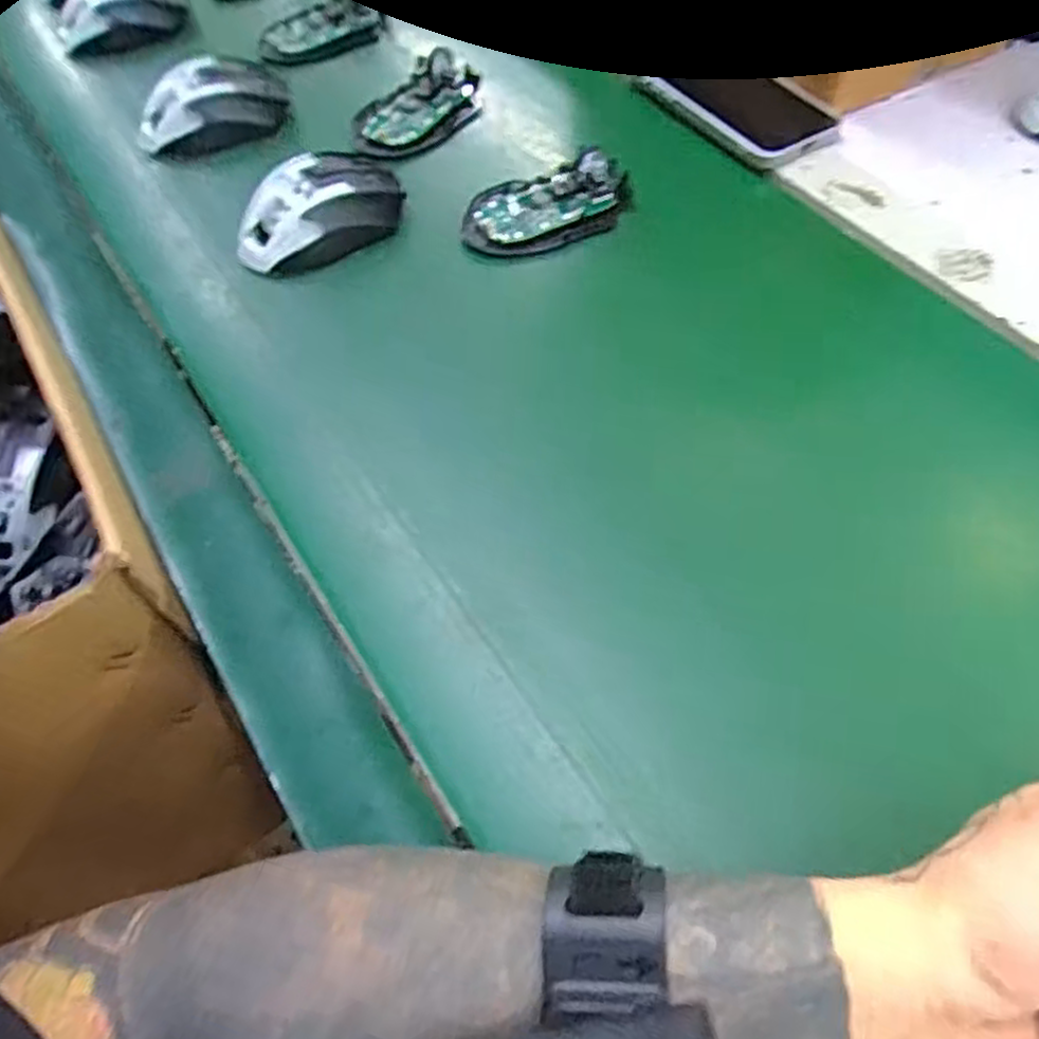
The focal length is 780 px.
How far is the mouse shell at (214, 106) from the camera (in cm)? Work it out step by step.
Edge pixels: (139, 127), (286, 85)
Real size ≈ 11.5 cm
Apparent size = √((286 - 139)² + (127 - 85)²) = 153 px
Depth = focal length × real size / apparent size = 780 × 11.5 / 153 = 58.6 cm
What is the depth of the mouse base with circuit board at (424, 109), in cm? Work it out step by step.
Edge pixels: (371, 157), (471, 66)
Real size ≈ 10.1 cm
Apparent size = √((471 - 371)² + (157 - 66)²) = 135 px
Depth = focal length × real size / apparent size = 780 × 10.1 / 135 = 58.4 cm
